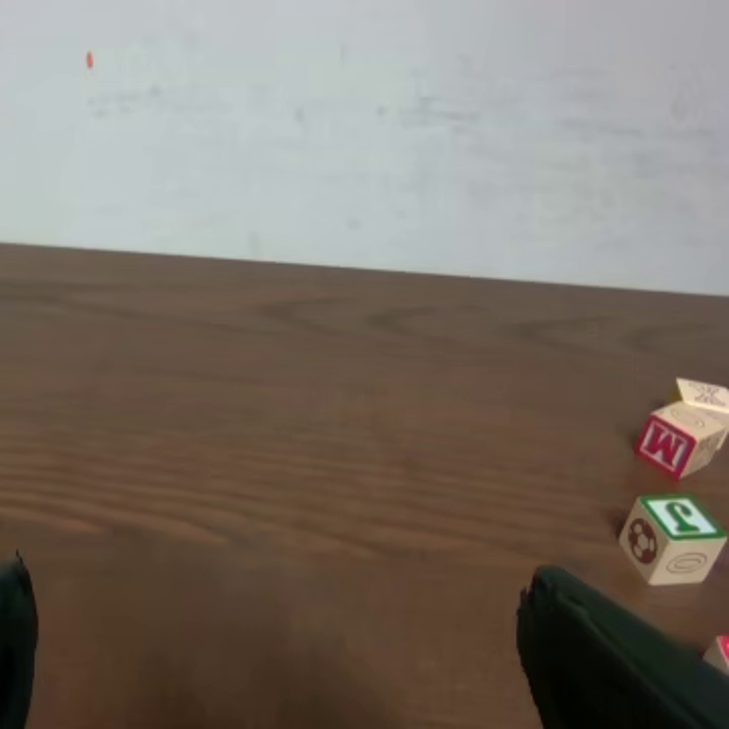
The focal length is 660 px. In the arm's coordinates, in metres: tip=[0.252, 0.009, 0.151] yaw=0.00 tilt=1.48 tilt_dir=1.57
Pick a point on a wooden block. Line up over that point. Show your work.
Wooden block: pixel (673, 537)
Going straight down, the gripper lands: below the picture
Error right in the picture ≈ 0.186 m
Error up in the picture ≈ 0.149 m
Picture right, in the arm's axes = (cos(yaw), sin(yaw)) = (cos(0.00), sin(0.00)) = (1.000, 0.000)
Picture up, in the arm's axes = (-sin(yaw), cos(yaw)) = (0.000, 1.000)
Move = error right * picture right + error up * picture up = 0.186 * (1.000, 0.000) + 0.149 * (0.000, 1.000) = (0.186, 0.149) m
New position = tip + move = (0.252, 0.009) + (0.186, 0.149) = (0.438, 0.158) m
Length of the move = sqrt(0.186^2 + 0.149^2) = 0.238 m
Lined up to begin with (within 0.02 m)? 0.238 >= 0.02, so no
